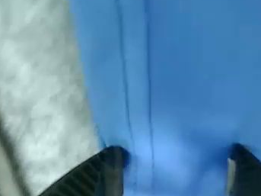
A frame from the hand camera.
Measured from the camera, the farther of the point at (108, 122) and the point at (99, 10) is the point at (108, 122).
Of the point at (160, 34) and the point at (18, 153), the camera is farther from the point at (18, 153).
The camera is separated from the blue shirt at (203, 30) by 97 millimeters.
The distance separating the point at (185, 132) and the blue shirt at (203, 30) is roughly 37 millimeters.
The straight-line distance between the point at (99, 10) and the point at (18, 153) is 60 millimeters.
